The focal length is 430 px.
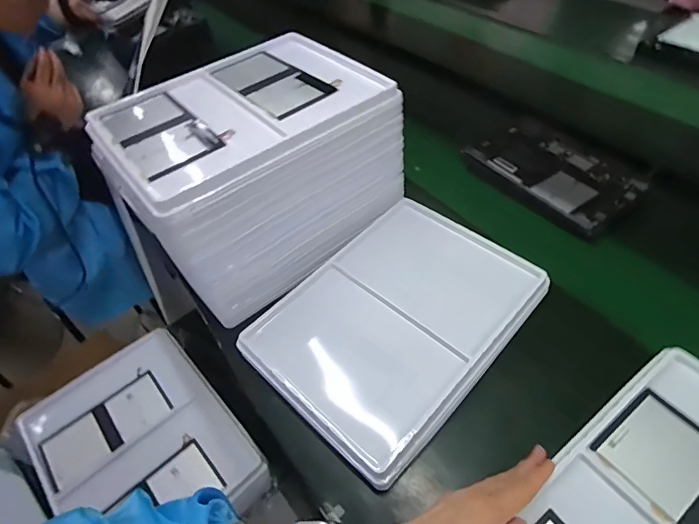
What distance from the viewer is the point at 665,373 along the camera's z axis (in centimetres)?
42.3

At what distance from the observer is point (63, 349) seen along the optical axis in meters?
1.153

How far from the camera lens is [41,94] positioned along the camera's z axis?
0.710m

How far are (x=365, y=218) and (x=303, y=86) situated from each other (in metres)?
0.194

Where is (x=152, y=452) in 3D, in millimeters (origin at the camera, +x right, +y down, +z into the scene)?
(-273, 265, 616)

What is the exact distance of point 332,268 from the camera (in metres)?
0.583

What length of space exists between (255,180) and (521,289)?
34.4cm

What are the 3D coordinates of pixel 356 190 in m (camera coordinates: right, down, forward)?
(0.010, -0.097, 0.591)

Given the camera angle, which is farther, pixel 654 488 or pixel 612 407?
pixel 612 407

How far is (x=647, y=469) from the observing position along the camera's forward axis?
0.370 metres

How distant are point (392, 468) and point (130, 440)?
41.1 centimetres

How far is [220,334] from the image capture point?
57.3 cm

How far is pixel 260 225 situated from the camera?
51.7cm

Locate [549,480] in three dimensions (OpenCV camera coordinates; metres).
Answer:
(0.174, 0.190, 0.370)

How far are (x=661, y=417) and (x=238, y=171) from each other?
0.477m

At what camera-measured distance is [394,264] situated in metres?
0.590

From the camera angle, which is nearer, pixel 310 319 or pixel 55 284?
pixel 310 319

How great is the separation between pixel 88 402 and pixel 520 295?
642 mm

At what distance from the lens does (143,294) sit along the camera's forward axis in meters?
0.939

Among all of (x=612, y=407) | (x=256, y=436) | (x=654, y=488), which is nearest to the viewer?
(x=654, y=488)

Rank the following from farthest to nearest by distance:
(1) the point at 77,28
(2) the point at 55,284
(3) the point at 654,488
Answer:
(1) the point at 77,28
(2) the point at 55,284
(3) the point at 654,488

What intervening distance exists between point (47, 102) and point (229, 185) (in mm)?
477

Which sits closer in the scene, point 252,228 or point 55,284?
point 252,228
